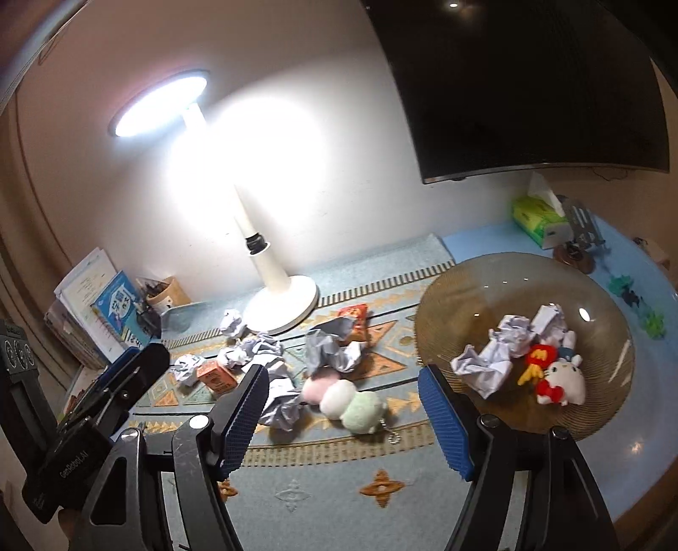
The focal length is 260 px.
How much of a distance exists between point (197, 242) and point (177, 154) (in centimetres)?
20.7

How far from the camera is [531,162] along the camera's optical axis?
0.308 meters

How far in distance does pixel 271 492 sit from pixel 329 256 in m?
0.447

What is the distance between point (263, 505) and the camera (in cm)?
22.1

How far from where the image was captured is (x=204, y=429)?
0.068 metres

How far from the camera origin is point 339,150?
1.356 ft

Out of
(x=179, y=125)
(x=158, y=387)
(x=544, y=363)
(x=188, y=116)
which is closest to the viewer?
(x=544, y=363)

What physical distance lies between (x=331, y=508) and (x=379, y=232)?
476 mm

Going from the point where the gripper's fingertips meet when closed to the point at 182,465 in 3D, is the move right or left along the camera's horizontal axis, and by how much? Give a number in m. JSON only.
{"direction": "left", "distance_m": 0.045}

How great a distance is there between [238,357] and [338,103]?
1.520 ft

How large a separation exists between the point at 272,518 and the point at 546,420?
309 mm

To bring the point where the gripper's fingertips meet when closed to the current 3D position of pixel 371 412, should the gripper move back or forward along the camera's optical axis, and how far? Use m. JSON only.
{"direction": "forward", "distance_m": 0.125}

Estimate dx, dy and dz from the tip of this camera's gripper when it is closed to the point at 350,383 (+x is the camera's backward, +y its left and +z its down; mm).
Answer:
(-167, -9, 61)

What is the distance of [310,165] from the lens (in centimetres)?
43.0

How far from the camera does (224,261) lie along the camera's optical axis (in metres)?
0.548

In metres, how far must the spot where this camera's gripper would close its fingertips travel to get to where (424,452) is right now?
0.175

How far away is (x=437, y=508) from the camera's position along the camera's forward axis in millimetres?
175

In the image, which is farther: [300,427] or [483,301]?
[483,301]

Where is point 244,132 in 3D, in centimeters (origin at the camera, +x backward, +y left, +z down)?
(-37.9, 17.7, -30.6)

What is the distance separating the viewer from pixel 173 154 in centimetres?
38.6

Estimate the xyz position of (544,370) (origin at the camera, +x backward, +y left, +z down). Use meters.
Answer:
(-0.209, -0.215, 0.074)

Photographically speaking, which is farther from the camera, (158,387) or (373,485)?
(158,387)

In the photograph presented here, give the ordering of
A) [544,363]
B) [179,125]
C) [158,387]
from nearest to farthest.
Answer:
1. [544,363]
2. [179,125]
3. [158,387]

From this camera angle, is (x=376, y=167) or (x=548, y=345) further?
(x=376, y=167)

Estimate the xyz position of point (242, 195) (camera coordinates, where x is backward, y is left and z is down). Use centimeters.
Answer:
(-45.9, 19.6, -20.7)

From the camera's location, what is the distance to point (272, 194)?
0.463 m

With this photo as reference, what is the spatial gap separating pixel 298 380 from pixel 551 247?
1.692 feet
